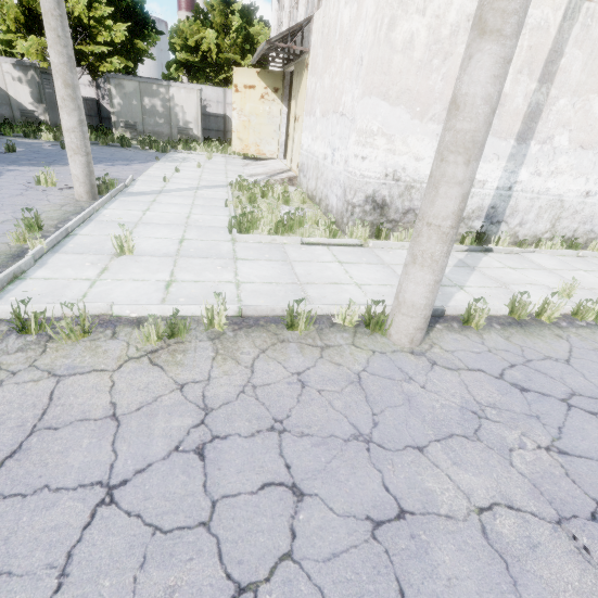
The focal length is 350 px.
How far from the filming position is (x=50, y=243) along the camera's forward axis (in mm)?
5832

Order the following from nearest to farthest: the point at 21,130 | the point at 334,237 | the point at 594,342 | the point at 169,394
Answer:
the point at 169,394 → the point at 594,342 → the point at 334,237 → the point at 21,130

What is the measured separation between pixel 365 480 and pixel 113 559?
1.71 meters

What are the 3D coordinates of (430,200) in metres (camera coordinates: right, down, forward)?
(1.38, -1.03, 3.68)

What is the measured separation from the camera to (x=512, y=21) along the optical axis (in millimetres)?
2922

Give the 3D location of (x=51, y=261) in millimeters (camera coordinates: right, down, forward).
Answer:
(-3838, -580, 5454)

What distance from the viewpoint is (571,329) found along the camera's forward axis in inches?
208

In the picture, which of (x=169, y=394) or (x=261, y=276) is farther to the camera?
(x=261, y=276)

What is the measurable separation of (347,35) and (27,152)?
43.3 feet

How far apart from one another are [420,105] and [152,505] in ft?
27.0

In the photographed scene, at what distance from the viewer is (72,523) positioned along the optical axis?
212cm

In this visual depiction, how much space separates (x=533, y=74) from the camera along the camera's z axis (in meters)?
7.54

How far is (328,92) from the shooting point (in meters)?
10.0

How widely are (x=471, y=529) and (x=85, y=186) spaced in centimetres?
996

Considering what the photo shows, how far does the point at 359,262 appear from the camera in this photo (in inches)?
274

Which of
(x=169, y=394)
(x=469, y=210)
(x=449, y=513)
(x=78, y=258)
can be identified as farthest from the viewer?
(x=469, y=210)

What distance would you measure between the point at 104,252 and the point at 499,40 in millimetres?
5990

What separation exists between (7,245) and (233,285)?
12.7 feet

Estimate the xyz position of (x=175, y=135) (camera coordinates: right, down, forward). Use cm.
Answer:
(-821, -1086, 2362)

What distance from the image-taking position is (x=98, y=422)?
282cm

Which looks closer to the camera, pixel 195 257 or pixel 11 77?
pixel 195 257

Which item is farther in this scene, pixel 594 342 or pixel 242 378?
pixel 594 342

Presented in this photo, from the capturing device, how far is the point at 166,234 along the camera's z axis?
281 inches
